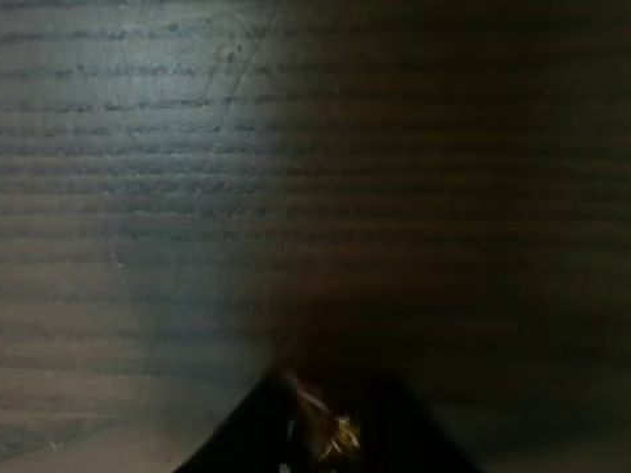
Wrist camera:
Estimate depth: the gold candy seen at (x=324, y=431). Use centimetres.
8.3 centimetres.
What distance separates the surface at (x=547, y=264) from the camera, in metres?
0.076 metres.
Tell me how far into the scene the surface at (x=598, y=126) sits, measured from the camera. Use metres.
0.068 metres.
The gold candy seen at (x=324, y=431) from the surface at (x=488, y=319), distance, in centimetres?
3.8 centimetres.
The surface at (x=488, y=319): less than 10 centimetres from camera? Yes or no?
Yes.
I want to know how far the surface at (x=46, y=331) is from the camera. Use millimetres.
91 millimetres.
